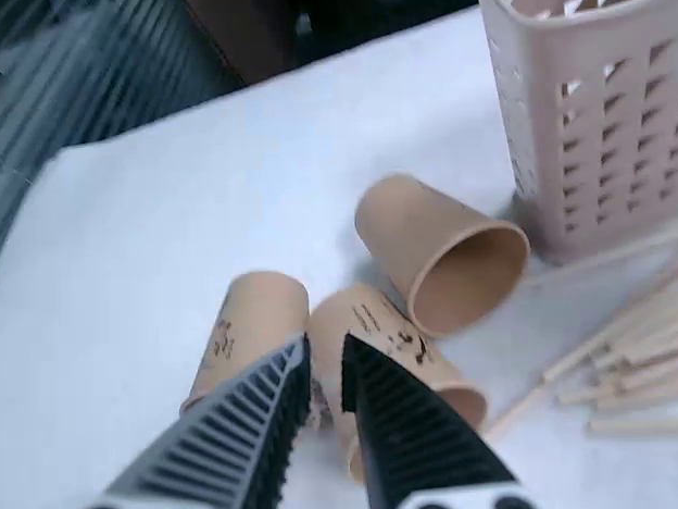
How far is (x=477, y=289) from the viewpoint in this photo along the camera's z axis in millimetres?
286

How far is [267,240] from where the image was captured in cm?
38.4

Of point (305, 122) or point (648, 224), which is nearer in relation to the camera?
point (648, 224)

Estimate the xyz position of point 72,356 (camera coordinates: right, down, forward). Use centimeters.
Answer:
(-21.8, 8.3, 40.2)

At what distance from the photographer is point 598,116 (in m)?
0.20

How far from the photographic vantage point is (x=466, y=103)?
0.38m

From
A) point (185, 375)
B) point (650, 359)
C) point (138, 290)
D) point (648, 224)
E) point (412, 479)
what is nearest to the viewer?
point (412, 479)

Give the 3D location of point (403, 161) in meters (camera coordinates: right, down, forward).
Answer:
(0.049, -0.071, 0.373)

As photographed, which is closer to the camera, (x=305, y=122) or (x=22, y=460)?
(x=22, y=460)

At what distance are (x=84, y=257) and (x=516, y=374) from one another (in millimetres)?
402

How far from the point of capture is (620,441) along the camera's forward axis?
225mm

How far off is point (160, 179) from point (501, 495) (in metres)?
0.47

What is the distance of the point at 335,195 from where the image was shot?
0.38 m

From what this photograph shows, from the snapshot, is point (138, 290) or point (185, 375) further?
point (138, 290)

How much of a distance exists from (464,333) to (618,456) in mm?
93

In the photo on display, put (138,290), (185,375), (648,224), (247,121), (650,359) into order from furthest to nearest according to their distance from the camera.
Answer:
(247,121) → (138,290) → (185,375) → (648,224) → (650,359)

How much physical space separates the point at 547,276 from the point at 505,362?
5.5cm

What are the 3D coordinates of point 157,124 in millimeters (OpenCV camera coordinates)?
(-205, -146, 554)

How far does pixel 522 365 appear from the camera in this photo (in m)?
0.26

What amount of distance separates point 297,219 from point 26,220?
35.9cm

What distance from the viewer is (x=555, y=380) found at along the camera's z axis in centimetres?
24.9

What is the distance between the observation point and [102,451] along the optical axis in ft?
1.11

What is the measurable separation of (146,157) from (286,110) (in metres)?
0.17
